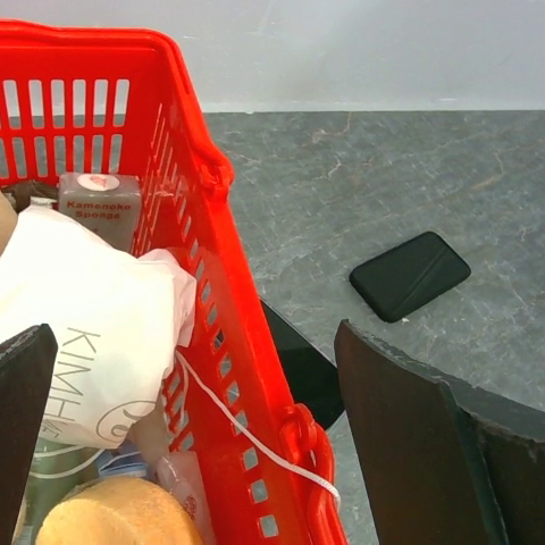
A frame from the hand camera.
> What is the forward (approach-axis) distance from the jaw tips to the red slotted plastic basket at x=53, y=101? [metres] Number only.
0.269
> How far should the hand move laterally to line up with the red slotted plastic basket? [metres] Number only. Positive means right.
-0.113
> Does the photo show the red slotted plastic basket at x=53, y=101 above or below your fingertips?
above
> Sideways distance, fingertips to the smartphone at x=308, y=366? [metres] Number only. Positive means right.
0.110
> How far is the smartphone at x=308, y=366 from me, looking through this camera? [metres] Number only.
0.491
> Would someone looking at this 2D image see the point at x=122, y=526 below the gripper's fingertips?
yes
